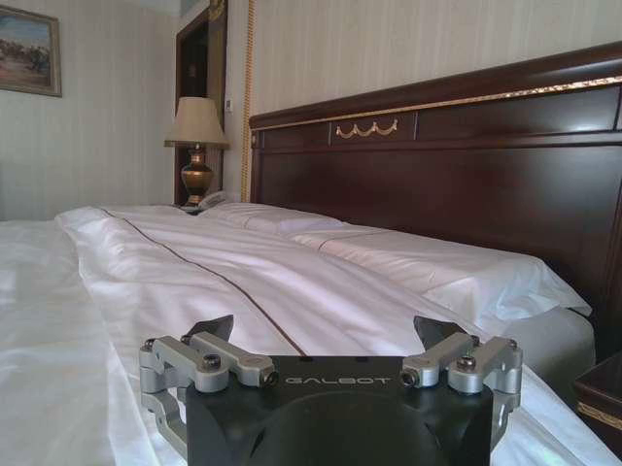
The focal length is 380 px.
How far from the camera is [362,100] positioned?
1481 millimetres

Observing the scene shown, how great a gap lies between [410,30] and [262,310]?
4.177 feet

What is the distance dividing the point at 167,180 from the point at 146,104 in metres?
0.71

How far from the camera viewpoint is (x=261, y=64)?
2226 millimetres

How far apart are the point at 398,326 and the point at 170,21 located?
12.739 ft

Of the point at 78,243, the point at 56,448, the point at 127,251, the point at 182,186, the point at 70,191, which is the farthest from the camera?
the point at 182,186

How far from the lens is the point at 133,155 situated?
3461mm

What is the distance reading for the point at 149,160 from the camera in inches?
139.54

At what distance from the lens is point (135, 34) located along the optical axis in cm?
331.1

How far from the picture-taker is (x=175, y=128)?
95.34 inches

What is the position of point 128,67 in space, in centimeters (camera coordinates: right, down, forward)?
(-156.7, -148.6, 332.2)

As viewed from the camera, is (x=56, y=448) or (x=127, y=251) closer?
(x=56, y=448)

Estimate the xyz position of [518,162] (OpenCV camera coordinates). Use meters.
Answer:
(0.580, -0.201, 1.034)

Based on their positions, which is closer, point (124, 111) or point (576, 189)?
point (576, 189)

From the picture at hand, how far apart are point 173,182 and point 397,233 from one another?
298.7cm

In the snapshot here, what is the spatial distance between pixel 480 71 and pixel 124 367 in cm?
116.5

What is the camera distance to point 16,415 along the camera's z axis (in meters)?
0.35

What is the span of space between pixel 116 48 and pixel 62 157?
104.8 centimetres

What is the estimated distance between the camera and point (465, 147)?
3.809 ft

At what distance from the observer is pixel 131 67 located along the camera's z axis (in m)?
3.33

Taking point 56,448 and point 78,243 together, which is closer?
point 56,448

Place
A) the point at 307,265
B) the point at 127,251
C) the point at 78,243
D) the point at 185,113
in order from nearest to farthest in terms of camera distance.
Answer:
the point at 307,265, the point at 127,251, the point at 78,243, the point at 185,113

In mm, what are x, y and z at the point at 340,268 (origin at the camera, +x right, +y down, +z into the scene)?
(57, 55, 646)
